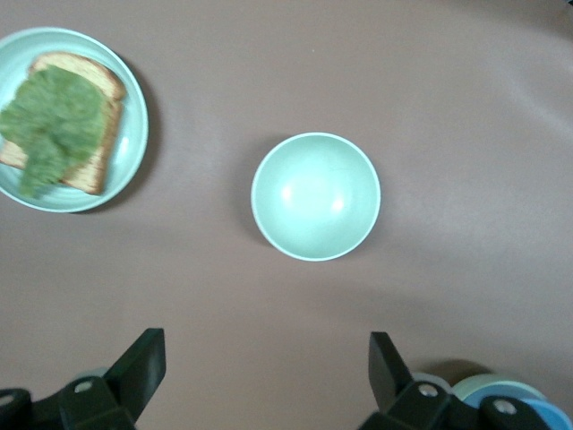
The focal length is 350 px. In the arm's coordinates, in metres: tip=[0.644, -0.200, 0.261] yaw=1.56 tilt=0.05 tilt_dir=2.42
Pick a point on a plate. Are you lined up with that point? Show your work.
Plate: pixel (22, 45)
Spot straight below the gripper: (275, 258)
Error right in the picture ≈ -0.272 m
Error up in the picture ≈ 0.247 m
Picture right, in the arm's axes = (cos(yaw), sin(yaw)) = (cos(1.56), sin(1.56)) = (0.011, 1.000)
Picture up, in the arm's axes = (-sin(yaw), cos(yaw)) = (-1.000, 0.011)
Move = error right × picture right + error up × picture up = -0.272 × (0.011, 1.000) + 0.247 × (-1.000, 0.011) = (-0.250, -0.269) m
New position = tip + move = (0.644, -0.200) + (-0.250, -0.269) = (0.394, -0.469) m
Length of the move = √((-0.250)² + (-0.269)²) = 0.367 m
Lined up (within 0.02 m)? 0.367 ≥ 0.02, so no
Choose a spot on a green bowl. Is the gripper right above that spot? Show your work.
Green bowl: pixel (315, 193)
Spot straight below the gripper: (275, 258)
Error right in the picture ≈ 0.049 m
Error up in the picture ≈ 0.079 m
Picture right, in the arm's axes = (cos(yaw), sin(yaw)) = (cos(1.56), sin(1.56)) = (0.011, 1.000)
Picture up, in the arm's axes = (-sin(yaw), cos(yaw)) = (-1.000, 0.011)
Move = error right × picture right + error up × picture up = 0.049 × (0.011, 1.000) + 0.079 × (-1.000, 0.011) = (-0.078, 0.050) m
New position = tip + move = (0.644, -0.200) + (-0.078, 0.050) = (0.566, -0.150) m
Length of the move = √((-0.078)² + 0.050²) = 0.093 m
Lined up (within 0.02 m)? 0.093 ≥ 0.02, so no
